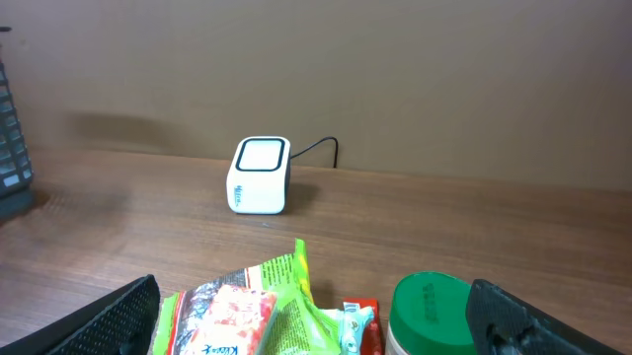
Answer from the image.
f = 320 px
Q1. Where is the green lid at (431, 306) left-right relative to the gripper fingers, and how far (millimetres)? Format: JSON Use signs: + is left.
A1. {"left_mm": -81}

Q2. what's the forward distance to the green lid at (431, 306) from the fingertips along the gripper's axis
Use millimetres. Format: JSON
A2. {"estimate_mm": 93}

